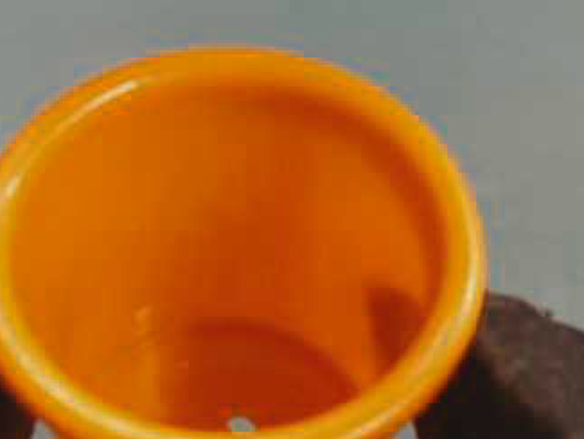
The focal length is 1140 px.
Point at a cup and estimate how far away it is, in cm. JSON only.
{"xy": [227, 249], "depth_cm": 15.6}
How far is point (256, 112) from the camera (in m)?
0.140
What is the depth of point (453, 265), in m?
0.121
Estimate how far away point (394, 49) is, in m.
0.332
